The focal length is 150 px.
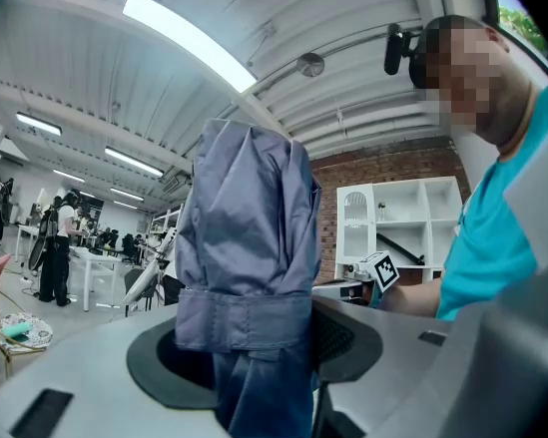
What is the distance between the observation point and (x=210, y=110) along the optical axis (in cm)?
162.9

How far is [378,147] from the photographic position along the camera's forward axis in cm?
149.8

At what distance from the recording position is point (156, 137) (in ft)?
6.59

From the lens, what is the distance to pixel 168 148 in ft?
7.64

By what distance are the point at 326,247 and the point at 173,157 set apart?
313.3 cm

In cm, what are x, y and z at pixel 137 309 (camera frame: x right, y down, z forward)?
(-218.8, 147.1, 161.3)

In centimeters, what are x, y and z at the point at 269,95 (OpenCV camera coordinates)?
(-2.2, -139.2, 144.8)

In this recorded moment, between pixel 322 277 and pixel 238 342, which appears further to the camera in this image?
pixel 322 277

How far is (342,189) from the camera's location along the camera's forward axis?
1.30m

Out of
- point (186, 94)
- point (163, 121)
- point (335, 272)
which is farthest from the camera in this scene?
point (163, 121)

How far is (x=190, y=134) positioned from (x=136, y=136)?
1.13 m

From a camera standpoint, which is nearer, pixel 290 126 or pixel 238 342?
pixel 238 342

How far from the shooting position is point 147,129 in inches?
70.90

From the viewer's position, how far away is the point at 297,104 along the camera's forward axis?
5.043ft

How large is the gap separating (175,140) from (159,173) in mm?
810

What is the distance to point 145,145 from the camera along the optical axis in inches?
80.93

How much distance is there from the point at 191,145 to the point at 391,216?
9.839 feet

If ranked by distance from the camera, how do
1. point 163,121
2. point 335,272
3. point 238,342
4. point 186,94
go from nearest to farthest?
point 238,342, point 335,272, point 186,94, point 163,121

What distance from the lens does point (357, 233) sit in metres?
1.13

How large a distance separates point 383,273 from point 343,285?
0.278 ft

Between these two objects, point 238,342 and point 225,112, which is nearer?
point 238,342

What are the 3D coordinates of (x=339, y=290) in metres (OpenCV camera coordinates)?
(0.129, 0.135, 0.263)

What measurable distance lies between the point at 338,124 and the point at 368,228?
40.94 inches
